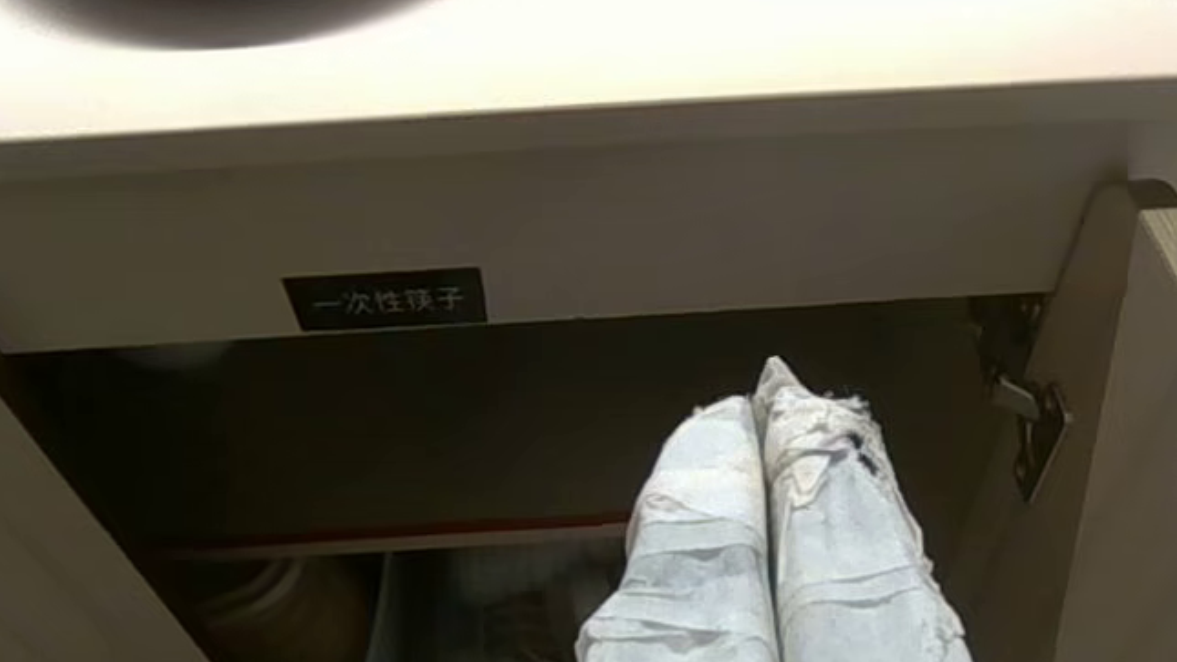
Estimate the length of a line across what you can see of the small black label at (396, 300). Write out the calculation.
True size: about 6.8 cm
Endpoints: (292, 306), (485, 295)
Size in pixels = sqrt((485 - 292)^2 + (306 - 295)^2) = 193 px
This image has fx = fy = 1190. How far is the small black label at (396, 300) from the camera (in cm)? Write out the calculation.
Depth = focal length * true size / size in pixels = 1190 * 6.8 / 193 = 41.9 cm
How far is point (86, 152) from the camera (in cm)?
33.6
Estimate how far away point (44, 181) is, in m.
0.359
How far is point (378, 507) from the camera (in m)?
0.768
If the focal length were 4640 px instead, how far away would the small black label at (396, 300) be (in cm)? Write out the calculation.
Depth = focal length * true size / size in pixels = 4640 * 6.8 / 193 = 163.5 cm
